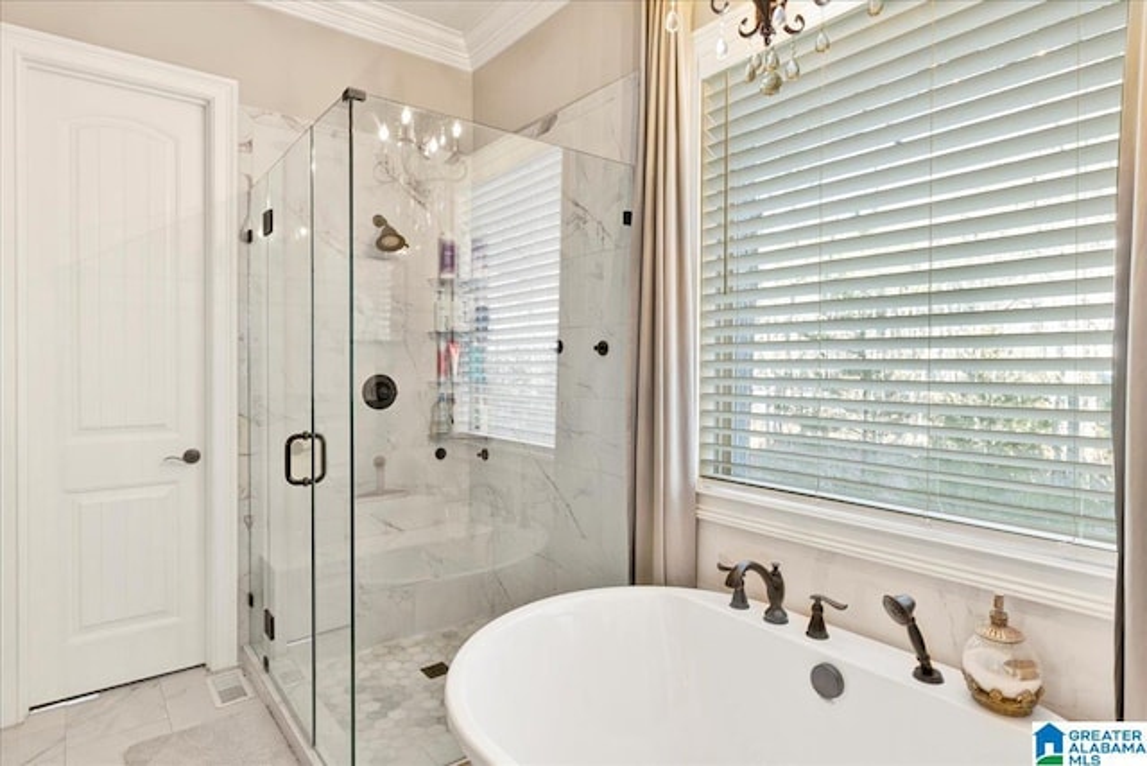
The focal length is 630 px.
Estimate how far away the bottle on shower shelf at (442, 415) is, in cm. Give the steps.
Endpoints: (443, 392), (441, 437)
Physical size ≈ 14.8 cm
Apparent size = √((443 − 441)² + (437 − 392)²) = 45 px
Depth = focal length × physical size ÷ apparent size = 630 × 14.8 ÷ 45 = 207.2 cm
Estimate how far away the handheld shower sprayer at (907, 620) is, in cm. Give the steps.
Endpoints: (895, 595), (933, 684)
Physical size ≈ 21.7 cm
Apparent size = √((933 − 895)² + (684 − 595)²) = 97 px
Depth = focal length × physical size ÷ apparent size = 630 × 21.7 ÷ 97 = 140.9 cm
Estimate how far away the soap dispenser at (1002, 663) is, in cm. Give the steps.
Endpoints: (996, 595), (1026, 717)
Physical size ≈ 25.3 cm
Apparent size = √((1026 − 996)² + (717 − 595)²) = 126 px
Depth = focal length × physical size ÷ apparent size = 630 × 25.3 ÷ 126 = 126.5 cm
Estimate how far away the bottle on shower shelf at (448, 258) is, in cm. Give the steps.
Endpoints: (448, 239), (448, 278)
Physical size ≈ 12.7 cm
Apparent size = 278 − 239 = 39 px
Depth = focal length × physical size ÷ apparent size = 630 × 12.7 ÷ 39 = 205.2 cm
